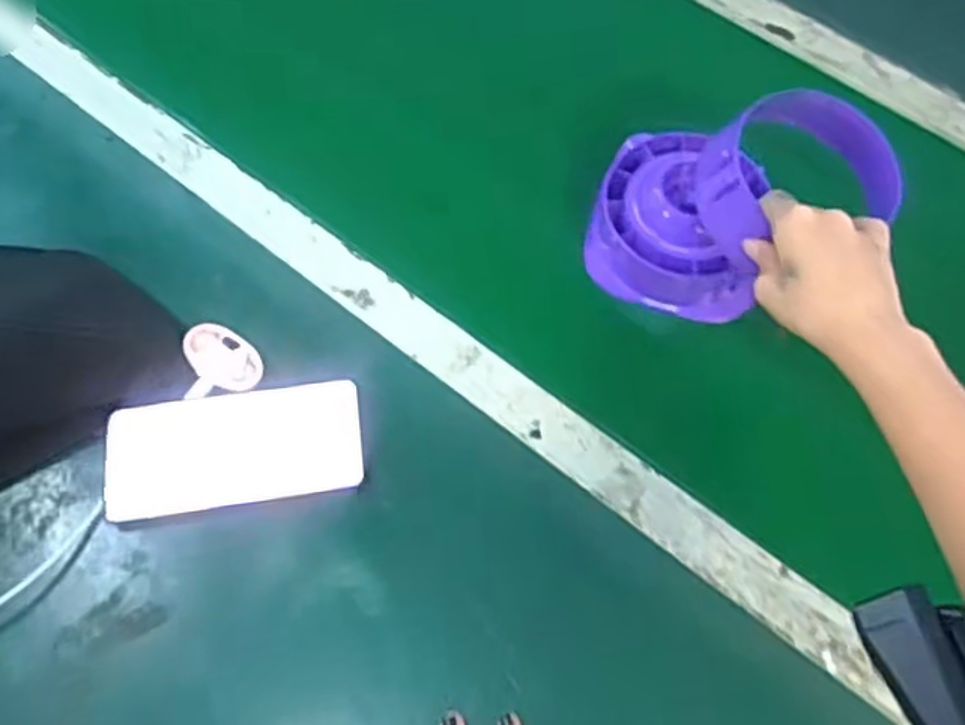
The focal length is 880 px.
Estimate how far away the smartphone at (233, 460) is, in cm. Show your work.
Edge pixels: (104, 468), (360, 431)
Actual size parallel to the image plane ≈ 16.8 cm
Apparent size = √((360 − 104)² + (468 − 431)²) = 259 px
Distance from the camera = focal length × actual size ÷ apparent size = 880 × 16.8 ÷ 259 = 57.1 cm
